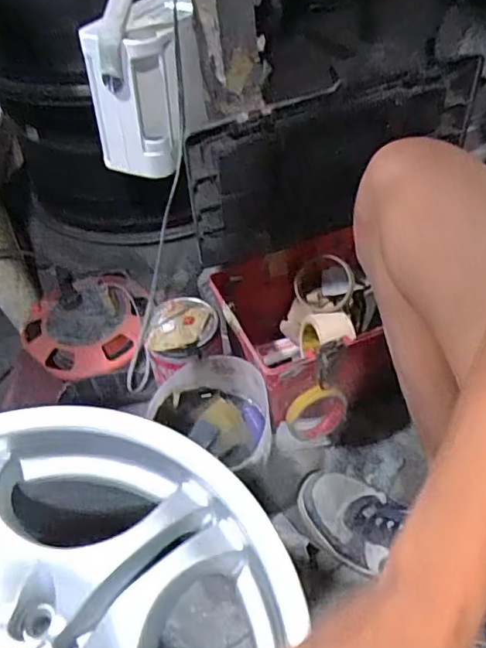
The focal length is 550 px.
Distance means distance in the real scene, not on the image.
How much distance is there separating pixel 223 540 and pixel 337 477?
0.26m

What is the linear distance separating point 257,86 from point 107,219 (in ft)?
1.50

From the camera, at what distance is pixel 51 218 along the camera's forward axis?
1091 mm

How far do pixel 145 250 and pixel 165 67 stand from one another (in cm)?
48.9

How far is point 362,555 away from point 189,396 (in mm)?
301

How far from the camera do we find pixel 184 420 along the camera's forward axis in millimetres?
750

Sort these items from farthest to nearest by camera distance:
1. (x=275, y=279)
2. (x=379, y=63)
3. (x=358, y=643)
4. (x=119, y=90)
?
(x=379, y=63), (x=275, y=279), (x=119, y=90), (x=358, y=643)

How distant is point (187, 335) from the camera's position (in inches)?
28.24

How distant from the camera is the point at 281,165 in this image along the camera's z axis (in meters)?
0.72

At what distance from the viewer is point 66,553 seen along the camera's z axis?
17.35 inches

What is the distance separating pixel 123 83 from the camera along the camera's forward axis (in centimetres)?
60.0

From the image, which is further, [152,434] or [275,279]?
[275,279]

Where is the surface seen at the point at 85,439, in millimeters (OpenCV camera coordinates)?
(-150, 110, 518)

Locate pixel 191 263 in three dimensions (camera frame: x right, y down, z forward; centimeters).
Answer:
(-10.1, -11.8, 107.2)

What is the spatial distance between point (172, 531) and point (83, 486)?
138 mm

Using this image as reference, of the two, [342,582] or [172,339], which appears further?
[172,339]

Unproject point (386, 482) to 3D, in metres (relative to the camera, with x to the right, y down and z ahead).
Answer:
(0.187, 0.207, 0.717)

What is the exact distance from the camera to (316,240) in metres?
0.78

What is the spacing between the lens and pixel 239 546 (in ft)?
1.47

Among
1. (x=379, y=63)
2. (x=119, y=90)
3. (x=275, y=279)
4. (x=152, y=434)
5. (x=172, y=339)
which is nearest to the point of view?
(x=152, y=434)

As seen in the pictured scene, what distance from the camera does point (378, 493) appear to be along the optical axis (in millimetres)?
662

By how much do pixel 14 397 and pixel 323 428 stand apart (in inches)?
17.37
